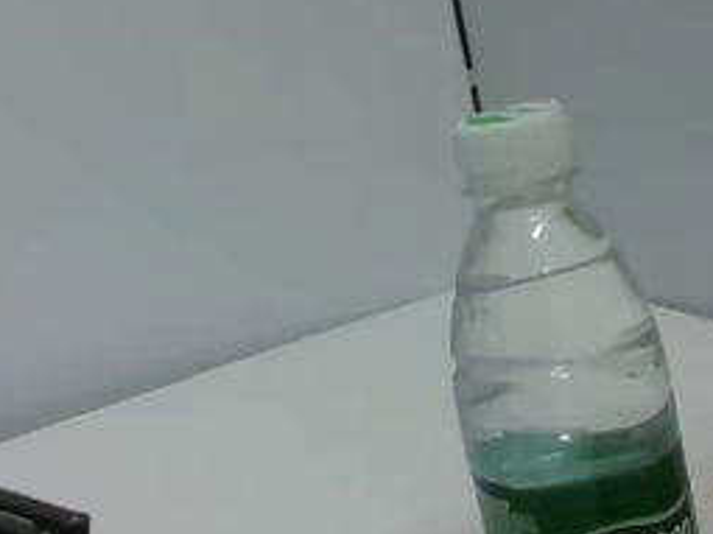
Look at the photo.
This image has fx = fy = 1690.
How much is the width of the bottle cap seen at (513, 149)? Approximately 1.2 inches
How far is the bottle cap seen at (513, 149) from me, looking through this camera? Approximately 17.7 inches
